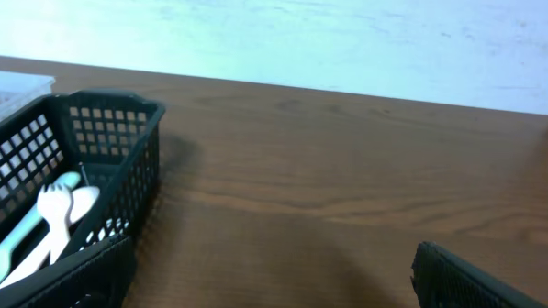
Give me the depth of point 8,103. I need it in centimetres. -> 29.0
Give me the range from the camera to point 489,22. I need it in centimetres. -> 50.3
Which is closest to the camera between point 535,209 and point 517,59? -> point 535,209
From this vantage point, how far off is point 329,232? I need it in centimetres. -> 30.5
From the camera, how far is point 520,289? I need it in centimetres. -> 27.1
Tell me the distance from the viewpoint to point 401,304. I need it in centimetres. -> 24.8
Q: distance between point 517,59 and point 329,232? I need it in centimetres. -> 51.7
